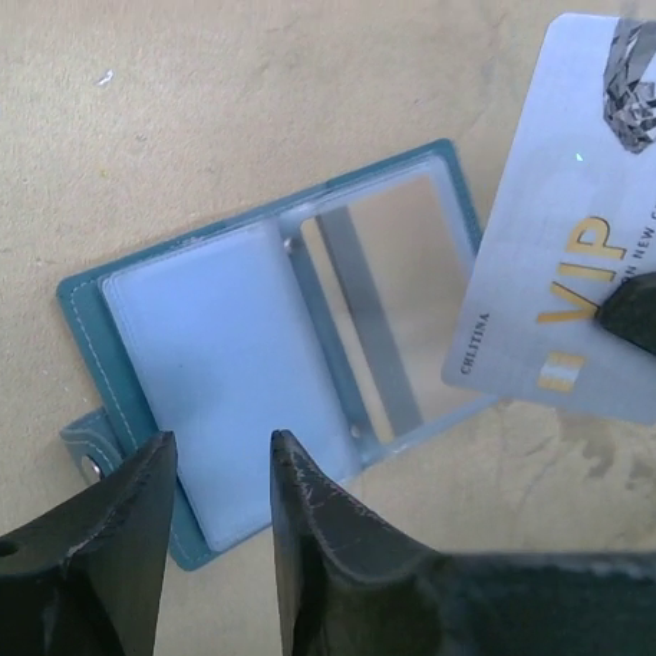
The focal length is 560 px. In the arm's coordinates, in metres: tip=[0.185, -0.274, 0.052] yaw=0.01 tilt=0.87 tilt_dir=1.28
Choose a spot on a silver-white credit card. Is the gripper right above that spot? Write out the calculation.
Silver-white credit card: at (600, 200)
Spot straight below the gripper: (192, 426)
Error right in the picture ≈ 0.065 m
Error up in the picture ≈ 0.056 m
Picture right, in the arm's axes = (cos(yaw), sin(yaw)) = (cos(0.01), sin(0.01)) = (1.000, 0.010)
Picture up, in the arm's axes = (-sin(yaw), cos(yaw)) = (-0.010, 1.000)
Move = error right × picture right + error up × picture up = 0.065 × (1.000, 0.010) + 0.056 × (-0.010, 1.000) = (0.064, 0.057) m
New position = tip + move = (0.185, -0.274) + (0.064, 0.057) = (0.249, -0.217) m
Distance to move = √(0.064² + 0.057²) = 0.086 m
Lined up (within 0.02 m)? 0.086 ≥ 0.02, so no
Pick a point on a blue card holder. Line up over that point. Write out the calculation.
Blue card holder: at (297, 315)
Spot straight below the gripper: (192, 426)
Error right in the picture ≈ 0.036 m
Error up in the picture ≈ 0.036 m
Picture right, in the arm's axes = (cos(yaw), sin(yaw)) = (cos(0.01), sin(0.01)) = (1.000, 0.010)
Picture up, in the arm's axes = (-sin(yaw), cos(yaw)) = (-0.010, 1.000)
Move = error right × picture right + error up × picture up = 0.036 × (1.000, 0.010) + 0.036 × (-0.010, 1.000) = (0.036, 0.036) m
New position = tip + move = (0.185, -0.274) + (0.036, 0.036) = (0.221, -0.238) m
Distance to move = √(0.036² + 0.036²) = 0.051 m
Lined up before moving (within 0.02 m)? 0.051 ≥ 0.02, so no
